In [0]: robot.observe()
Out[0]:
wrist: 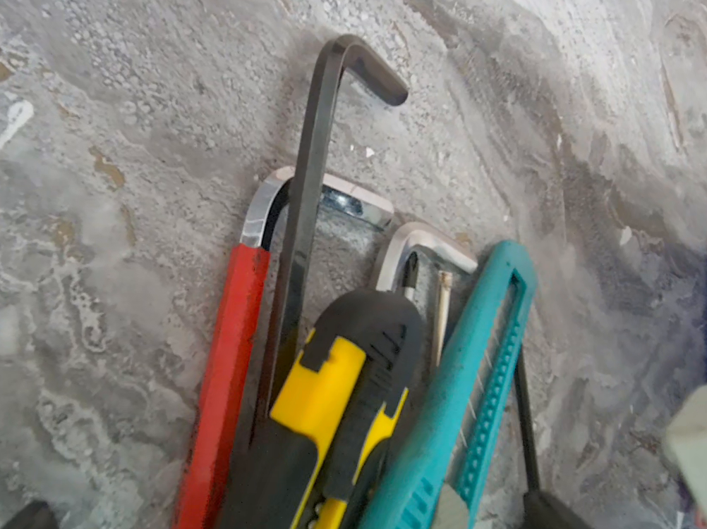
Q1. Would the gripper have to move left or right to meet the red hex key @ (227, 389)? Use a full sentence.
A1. The side of the gripper that the red hex key @ (227, 389) is on is the left.

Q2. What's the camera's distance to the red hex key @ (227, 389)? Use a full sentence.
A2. The red hex key @ (227, 389) sits 128 mm from the camera.

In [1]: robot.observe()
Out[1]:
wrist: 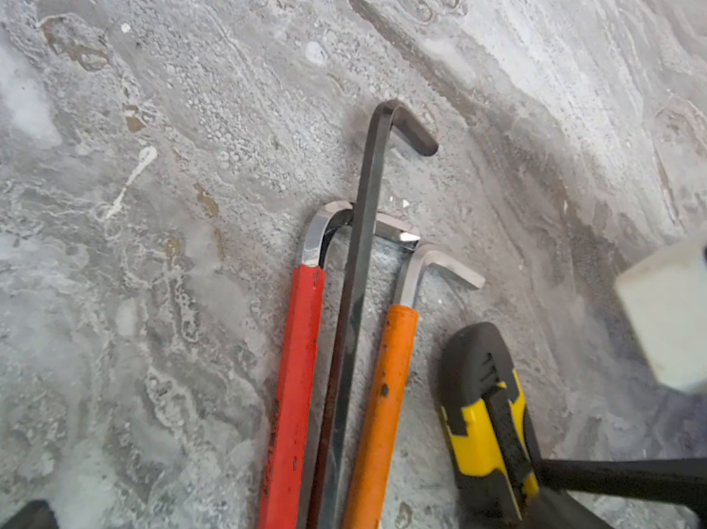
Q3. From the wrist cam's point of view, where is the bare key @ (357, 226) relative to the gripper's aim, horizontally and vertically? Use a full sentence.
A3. To line the gripper up with the bare key @ (357, 226), it should move 27 mm right and 17 mm up.

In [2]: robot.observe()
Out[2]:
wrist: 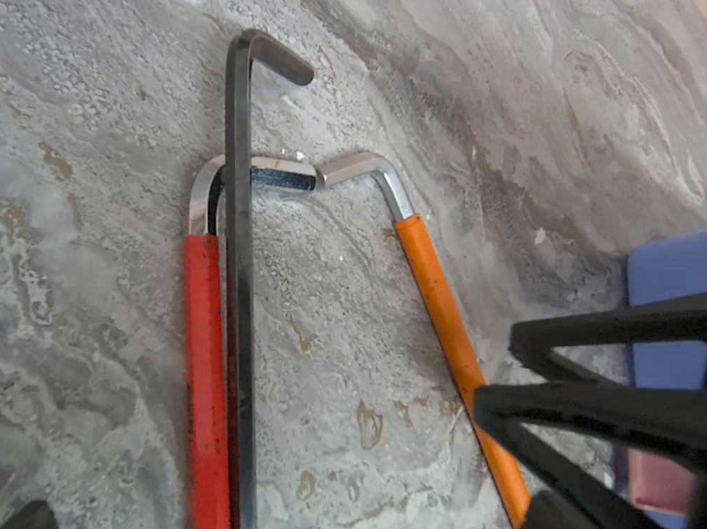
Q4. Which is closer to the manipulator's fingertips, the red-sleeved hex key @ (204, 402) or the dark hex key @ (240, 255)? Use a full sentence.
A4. Between the red-sleeved hex key @ (204, 402) and the dark hex key @ (240, 255), my fingertips are closest to the red-sleeved hex key.

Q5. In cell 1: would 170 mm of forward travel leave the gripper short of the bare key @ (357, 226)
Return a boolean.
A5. False

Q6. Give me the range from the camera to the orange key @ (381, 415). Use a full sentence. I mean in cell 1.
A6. The distance from the camera to the orange key @ (381, 415) comes out to 169 mm.

